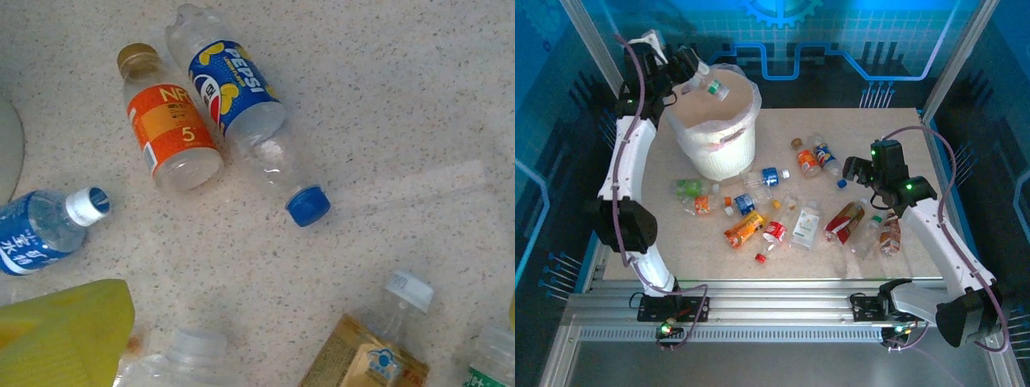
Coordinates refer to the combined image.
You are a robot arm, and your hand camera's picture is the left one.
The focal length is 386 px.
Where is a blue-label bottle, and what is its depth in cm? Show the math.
Position in the image: (39, 225)
Edges: (34, 191), (65, 256)
Span in the image = sqrt((65 - 34)**2 + (256 - 191)**2) = 72 px
True span ~ 6.1 cm
Depth = focal length * true span / span in the image = 386 * 6.1 / 72 = 32.7 cm
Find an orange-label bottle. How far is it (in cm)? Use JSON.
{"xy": [170, 126], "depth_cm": 31.3}
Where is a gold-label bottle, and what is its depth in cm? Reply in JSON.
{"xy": [376, 358], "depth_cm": 22.2}
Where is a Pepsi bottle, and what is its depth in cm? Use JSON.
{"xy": [240, 102], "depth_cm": 30.5}
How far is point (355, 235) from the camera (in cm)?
31.2
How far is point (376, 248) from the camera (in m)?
0.305
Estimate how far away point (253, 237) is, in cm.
32.9
